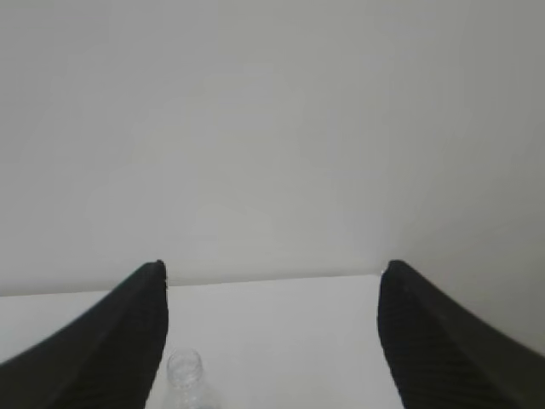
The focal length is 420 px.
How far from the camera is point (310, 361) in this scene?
1.820 ft

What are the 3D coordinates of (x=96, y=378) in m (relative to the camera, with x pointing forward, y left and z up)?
(0.076, 0.032, -0.034)

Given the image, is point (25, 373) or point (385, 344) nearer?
point (25, 373)

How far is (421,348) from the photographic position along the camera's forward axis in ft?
0.300

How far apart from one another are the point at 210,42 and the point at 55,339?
47.8 centimetres

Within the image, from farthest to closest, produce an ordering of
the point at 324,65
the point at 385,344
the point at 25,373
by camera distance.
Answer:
the point at 324,65 → the point at 385,344 → the point at 25,373

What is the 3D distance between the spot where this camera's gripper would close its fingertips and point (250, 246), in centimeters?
55.7

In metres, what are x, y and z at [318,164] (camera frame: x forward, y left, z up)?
(0.607, -0.065, 0.036)

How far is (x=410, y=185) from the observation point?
0.633 metres

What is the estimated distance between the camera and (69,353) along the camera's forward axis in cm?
7.4

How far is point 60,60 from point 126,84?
0.077 meters

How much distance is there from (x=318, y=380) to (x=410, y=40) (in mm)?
445

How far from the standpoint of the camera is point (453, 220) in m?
0.667

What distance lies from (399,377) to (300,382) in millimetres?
463

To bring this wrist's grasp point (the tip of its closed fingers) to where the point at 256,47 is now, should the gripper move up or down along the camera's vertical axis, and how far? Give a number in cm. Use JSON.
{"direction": "up", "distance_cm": 20.0}

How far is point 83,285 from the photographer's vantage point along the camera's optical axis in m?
0.678

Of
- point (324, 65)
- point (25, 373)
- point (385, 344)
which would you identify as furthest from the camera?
point (324, 65)

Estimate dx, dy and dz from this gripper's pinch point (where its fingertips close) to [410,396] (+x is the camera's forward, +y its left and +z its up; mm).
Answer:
(-23, -33, -23)

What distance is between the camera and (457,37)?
0.536 m

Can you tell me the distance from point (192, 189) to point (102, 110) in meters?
0.159

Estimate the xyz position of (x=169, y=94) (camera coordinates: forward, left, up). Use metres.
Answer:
(0.534, 0.133, 0.121)

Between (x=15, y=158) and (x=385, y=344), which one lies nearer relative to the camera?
(x=385, y=344)

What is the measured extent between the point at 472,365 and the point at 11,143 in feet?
2.002

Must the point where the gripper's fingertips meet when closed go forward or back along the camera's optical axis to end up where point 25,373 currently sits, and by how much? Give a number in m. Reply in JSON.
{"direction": "back", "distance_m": 0.053}

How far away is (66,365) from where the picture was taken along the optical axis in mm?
70

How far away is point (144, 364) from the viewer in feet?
0.331
